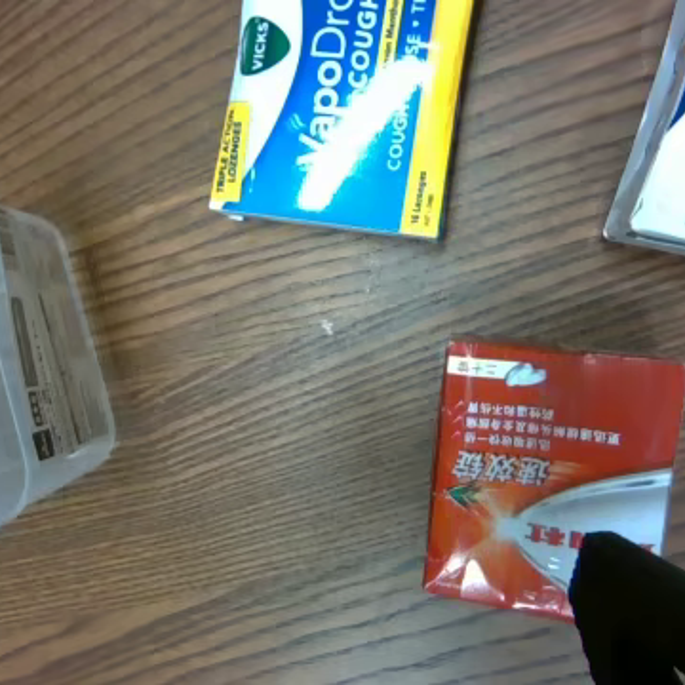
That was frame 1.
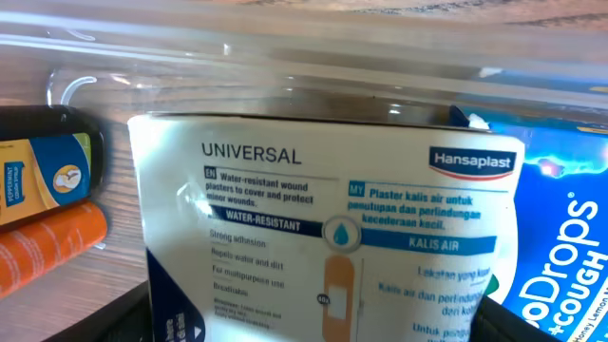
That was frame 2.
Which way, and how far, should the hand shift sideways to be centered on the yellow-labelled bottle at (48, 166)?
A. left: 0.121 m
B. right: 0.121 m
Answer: A. left: 0.121 m
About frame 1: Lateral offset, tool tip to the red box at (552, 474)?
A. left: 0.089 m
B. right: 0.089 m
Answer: B. right: 0.089 m
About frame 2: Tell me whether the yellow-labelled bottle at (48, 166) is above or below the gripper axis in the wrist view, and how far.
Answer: up: 0.012 m
